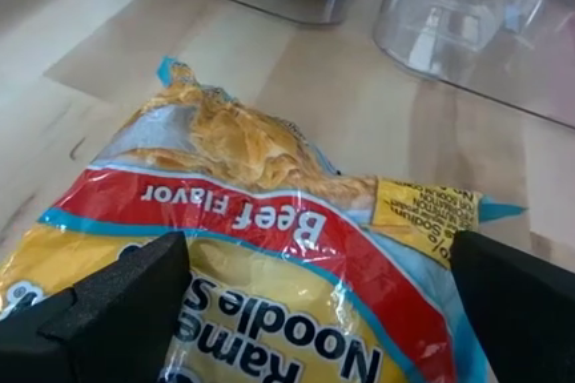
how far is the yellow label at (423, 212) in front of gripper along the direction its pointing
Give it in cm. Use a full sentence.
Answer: The forward offset of the yellow label at (423, 212) from the gripper's fingertips along the gripper's pointing direction is 0.9 cm.
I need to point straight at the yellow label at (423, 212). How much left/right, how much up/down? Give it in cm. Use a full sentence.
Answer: Lining the jaws up with the yellow label at (423, 212) requires a translation of 2.8 cm to the right and 0.6 cm up.
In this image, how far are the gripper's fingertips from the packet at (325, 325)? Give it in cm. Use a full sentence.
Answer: The separation between the fingertips and the packet at (325, 325) measures 1.9 cm.
